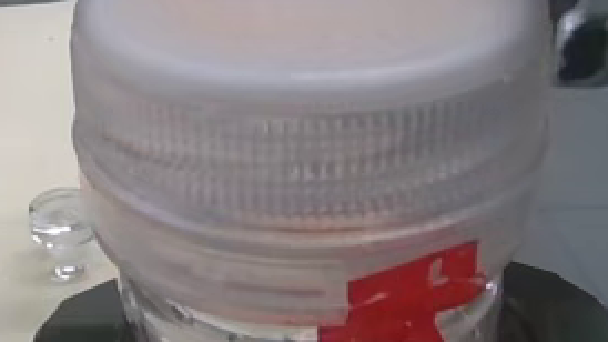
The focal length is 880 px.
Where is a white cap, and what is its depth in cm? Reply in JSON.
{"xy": [305, 118], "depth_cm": 5.5}
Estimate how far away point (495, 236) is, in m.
0.061
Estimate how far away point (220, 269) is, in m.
0.061
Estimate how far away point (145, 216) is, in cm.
6.1
